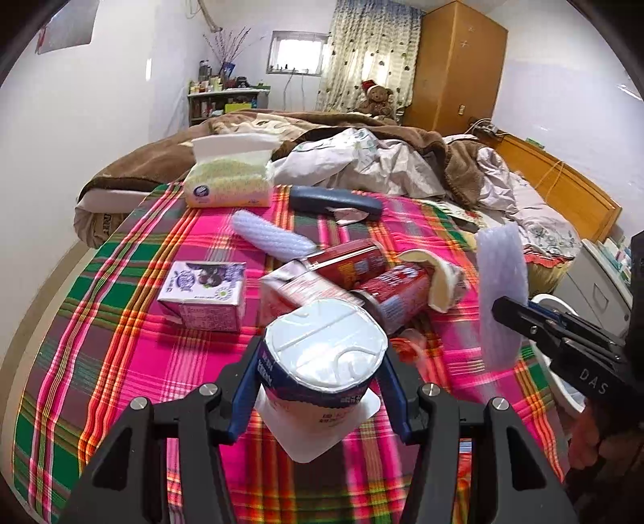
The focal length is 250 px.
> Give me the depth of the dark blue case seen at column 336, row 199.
That's 358 mm.
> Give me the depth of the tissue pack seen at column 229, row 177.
That's 326 mm.
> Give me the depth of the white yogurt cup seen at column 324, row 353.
That's 88 mm.
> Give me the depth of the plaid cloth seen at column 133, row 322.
That's 186 mm.
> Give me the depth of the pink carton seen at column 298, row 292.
That's 175 mm.
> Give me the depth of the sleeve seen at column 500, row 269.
That's 138 mm.
